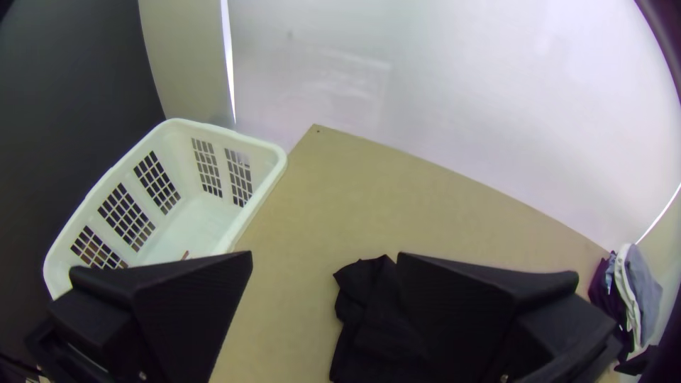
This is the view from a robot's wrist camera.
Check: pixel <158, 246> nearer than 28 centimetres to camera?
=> No.
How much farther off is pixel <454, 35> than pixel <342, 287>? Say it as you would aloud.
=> Eight centimetres.
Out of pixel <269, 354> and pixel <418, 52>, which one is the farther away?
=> Pixel <418, 52>.
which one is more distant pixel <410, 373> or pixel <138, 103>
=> Pixel <138, 103>.
